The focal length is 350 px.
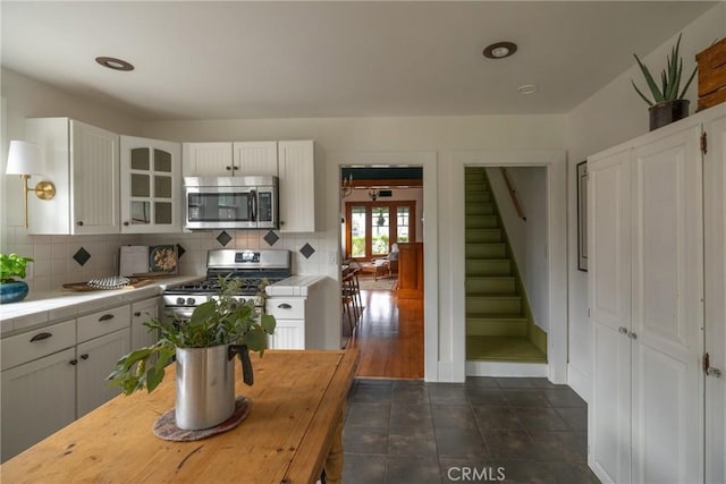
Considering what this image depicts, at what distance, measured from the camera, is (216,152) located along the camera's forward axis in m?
3.09

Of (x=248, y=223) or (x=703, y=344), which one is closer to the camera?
(x=703, y=344)

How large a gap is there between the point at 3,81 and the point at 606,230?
3707 mm

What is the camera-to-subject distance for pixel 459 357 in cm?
321

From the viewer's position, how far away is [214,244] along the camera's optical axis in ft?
11.2

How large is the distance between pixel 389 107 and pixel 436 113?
1.50ft

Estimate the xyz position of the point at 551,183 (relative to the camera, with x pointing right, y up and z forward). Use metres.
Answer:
(1.70, 0.53, 3.19)

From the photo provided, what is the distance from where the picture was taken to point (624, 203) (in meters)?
1.70

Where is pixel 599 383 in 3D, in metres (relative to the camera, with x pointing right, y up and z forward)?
(1.29, -0.77, 1.93)

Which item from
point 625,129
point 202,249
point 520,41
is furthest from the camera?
point 202,249

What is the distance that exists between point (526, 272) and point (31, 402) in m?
4.30

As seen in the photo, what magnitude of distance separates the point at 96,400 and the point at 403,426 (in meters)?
2.00

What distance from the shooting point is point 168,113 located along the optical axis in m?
3.20

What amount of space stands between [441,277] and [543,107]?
169 centimetres

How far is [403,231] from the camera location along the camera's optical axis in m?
11.6

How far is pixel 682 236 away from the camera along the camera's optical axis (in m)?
1.37

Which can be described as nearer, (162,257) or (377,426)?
(377,426)

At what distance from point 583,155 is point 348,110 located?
1.99 metres

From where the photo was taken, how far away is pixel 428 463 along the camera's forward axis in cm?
210

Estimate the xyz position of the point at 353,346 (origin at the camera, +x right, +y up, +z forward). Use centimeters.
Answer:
(-12, -126, 429)

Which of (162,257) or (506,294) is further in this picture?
(506,294)

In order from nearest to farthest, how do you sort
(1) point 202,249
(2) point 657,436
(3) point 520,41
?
(2) point 657,436 → (3) point 520,41 → (1) point 202,249

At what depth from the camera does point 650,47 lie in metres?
2.04
